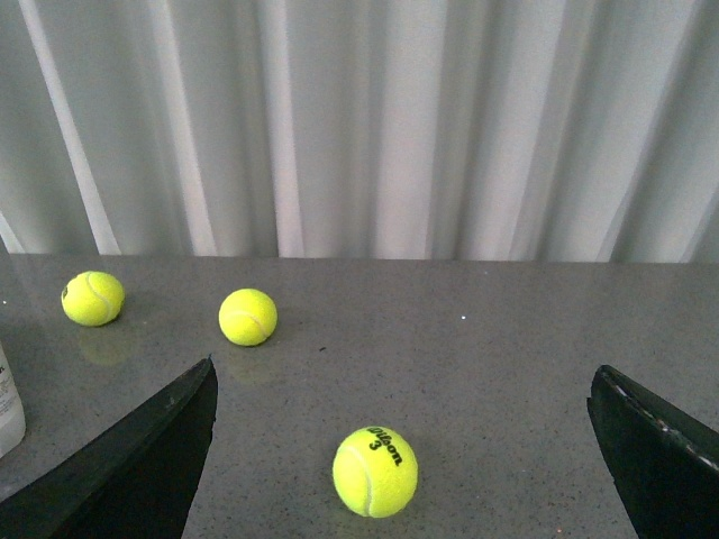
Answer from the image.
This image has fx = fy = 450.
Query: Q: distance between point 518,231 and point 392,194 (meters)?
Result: 0.21 m
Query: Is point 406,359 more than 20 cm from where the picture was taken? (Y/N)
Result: Y
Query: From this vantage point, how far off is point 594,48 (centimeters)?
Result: 60 cm
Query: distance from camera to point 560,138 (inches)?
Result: 26 in
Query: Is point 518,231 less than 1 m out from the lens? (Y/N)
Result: Y
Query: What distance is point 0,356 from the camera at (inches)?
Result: 15 in
